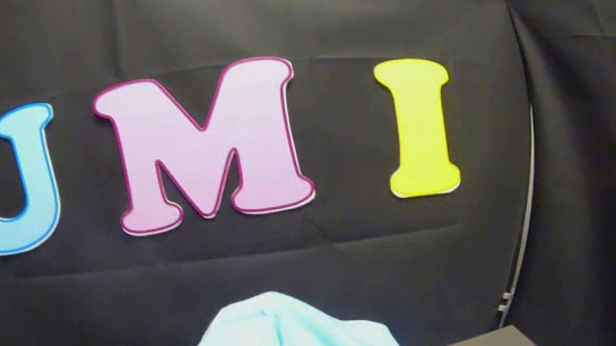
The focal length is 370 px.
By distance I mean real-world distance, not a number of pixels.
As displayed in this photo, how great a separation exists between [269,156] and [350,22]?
358 mm

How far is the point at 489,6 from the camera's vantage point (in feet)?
2.504

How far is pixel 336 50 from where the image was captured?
0.684m

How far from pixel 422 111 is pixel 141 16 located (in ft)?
1.906

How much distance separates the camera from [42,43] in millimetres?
553

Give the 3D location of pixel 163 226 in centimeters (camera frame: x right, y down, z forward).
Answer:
(-25.8, 10.7, 62.1)

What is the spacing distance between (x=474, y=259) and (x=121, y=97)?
2.743ft

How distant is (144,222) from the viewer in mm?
612

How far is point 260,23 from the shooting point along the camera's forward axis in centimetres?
65.3

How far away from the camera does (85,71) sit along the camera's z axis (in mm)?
579

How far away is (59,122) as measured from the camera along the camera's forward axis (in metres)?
0.568

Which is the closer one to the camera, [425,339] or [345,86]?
[345,86]

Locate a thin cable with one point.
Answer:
[518,265]

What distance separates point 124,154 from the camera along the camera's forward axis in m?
0.601

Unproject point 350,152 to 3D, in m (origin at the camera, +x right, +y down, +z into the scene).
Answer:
(0.082, -0.046, 0.695)

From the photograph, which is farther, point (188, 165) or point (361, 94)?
point (361, 94)

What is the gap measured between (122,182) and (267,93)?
31.9 centimetres
